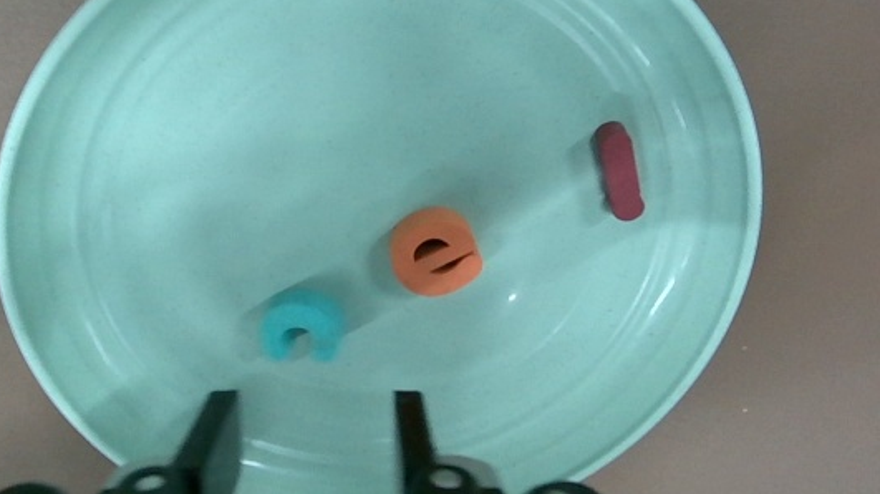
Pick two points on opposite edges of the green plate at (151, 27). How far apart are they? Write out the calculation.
Actual span ≈ 18.8 cm
Edge pixels: (8, 314), (742, 88)
Span in pixels = √((742 - 8)² + (314 - 88)²) = 768 px
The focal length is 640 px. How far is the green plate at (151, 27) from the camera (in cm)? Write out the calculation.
Depth = focal length × actual span / span in pixels = 640 × 18.8 / 768 = 15.7 cm
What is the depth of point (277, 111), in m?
0.165
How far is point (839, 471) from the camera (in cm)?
24.7
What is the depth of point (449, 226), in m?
0.178
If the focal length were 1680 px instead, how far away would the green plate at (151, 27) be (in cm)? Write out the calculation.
Depth = focal length × actual span / span in pixels = 1680 × 18.8 / 768 = 41.1 cm
